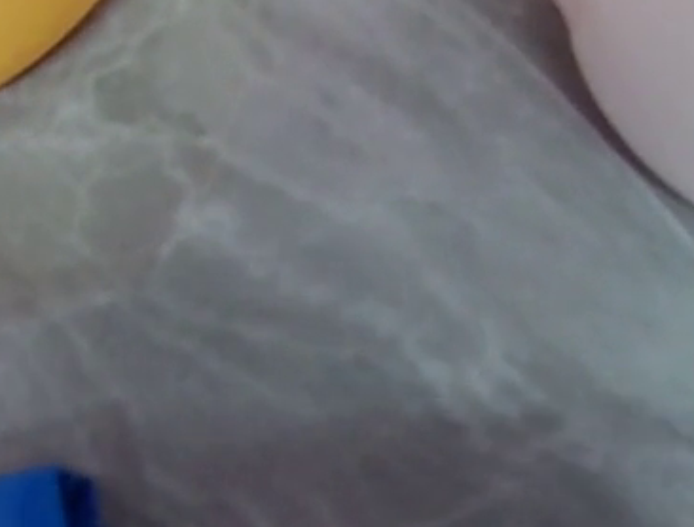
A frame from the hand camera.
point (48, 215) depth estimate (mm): 124
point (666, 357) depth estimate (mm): 112
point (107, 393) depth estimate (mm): 113
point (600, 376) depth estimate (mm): 111
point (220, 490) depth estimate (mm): 108
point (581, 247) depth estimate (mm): 119
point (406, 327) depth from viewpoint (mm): 115
